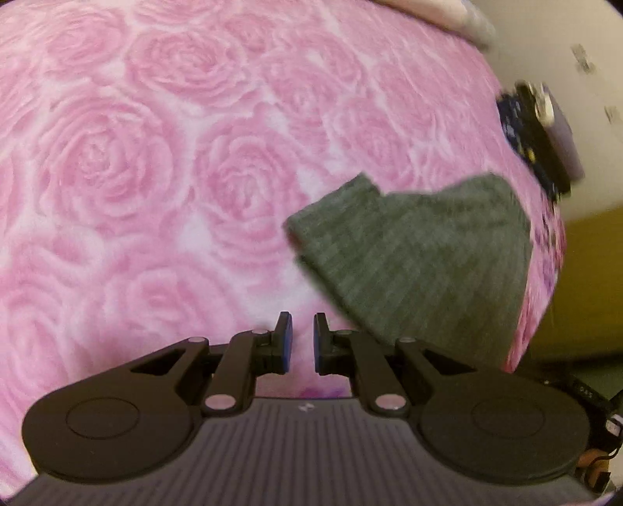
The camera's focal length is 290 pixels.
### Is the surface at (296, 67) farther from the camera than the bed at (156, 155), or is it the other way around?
the surface at (296, 67)

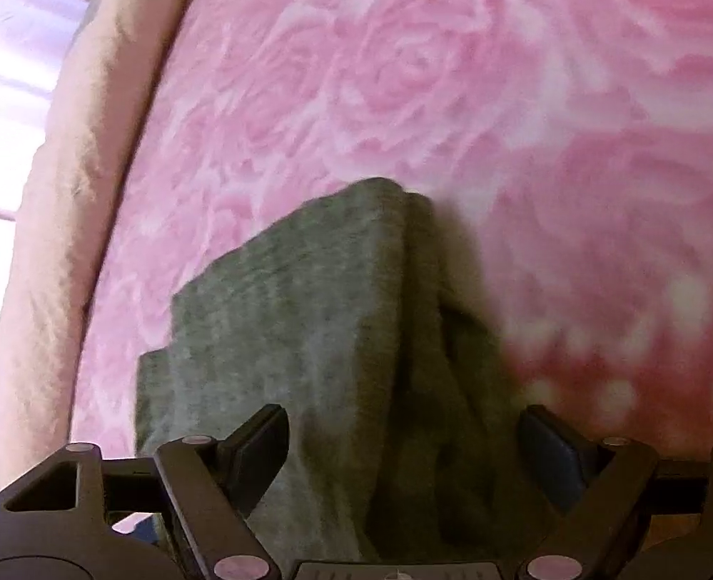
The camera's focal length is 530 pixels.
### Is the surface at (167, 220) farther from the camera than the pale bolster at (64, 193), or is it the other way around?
the pale bolster at (64, 193)

